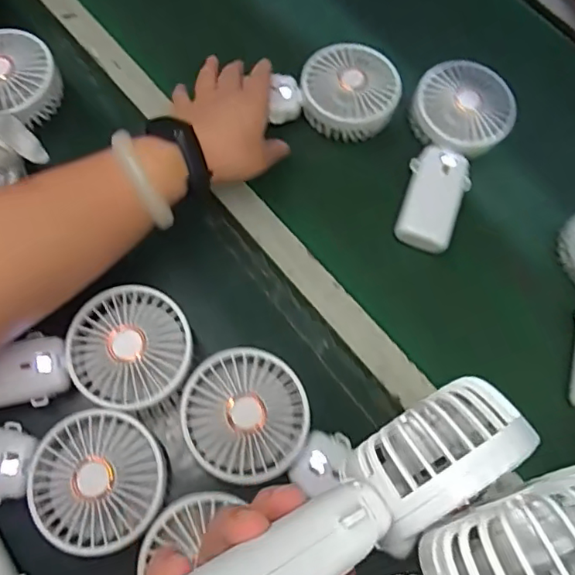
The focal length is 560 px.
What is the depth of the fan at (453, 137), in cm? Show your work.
Endpoints: (485, 66), (398, 240)
Actual size ≈ 17.7 cm
Size in the image = √((485 − 398)² + (240 − 66)²) = 195 px
Depth = focal length × actual size ÷ size in the image = 560 × 17.7 ÷ 195 = 50.8 cm
